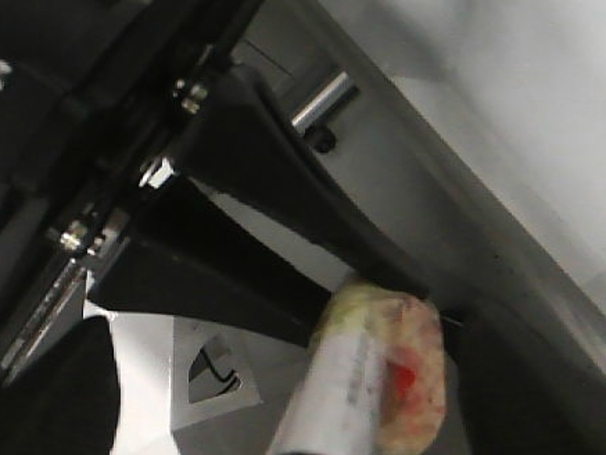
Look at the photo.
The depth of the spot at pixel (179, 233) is 15 cm.
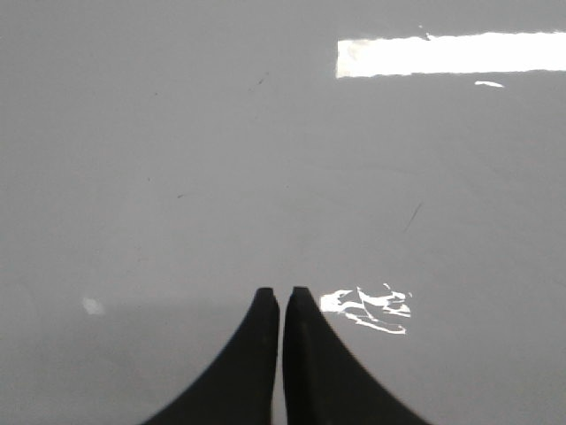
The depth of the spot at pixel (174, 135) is 21 cm.
